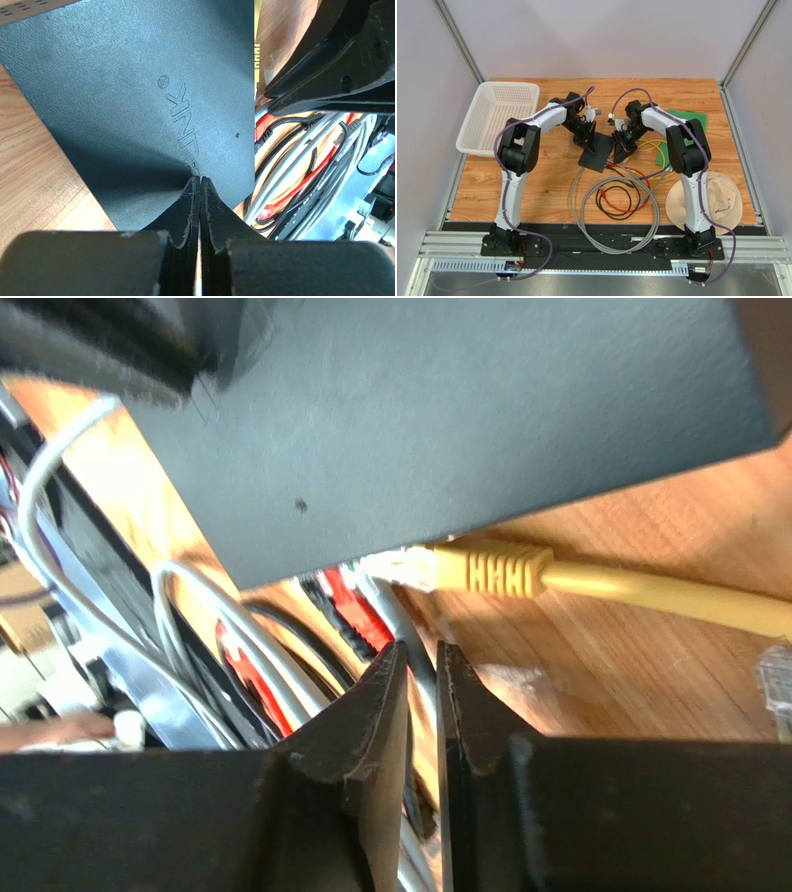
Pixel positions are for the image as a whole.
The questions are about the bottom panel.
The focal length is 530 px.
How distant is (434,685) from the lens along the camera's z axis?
0.108 m

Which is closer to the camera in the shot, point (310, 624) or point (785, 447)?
point (785, 447)

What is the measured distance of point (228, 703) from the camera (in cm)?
38.8

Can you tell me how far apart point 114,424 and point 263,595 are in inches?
4.50

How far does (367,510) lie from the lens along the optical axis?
103 mm

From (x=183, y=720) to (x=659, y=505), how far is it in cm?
56.1

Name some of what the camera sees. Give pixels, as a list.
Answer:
- yellow cable (741,613)

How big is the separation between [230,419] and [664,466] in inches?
3.70

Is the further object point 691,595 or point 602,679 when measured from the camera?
point 602,679

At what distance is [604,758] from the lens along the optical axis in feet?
0.106

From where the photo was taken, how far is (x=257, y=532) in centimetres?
14.2

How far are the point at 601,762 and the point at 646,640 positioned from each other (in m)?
0.081

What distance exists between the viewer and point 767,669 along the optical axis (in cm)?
8.2

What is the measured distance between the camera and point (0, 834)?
0.032 m

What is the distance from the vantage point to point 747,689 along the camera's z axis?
0.305 feet

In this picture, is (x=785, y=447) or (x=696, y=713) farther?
(x=696, y=713)

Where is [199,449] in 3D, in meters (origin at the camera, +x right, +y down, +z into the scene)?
(-0.050, -0.038, 0.139)

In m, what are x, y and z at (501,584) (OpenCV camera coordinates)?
(0.022, -0.002, 0.107)
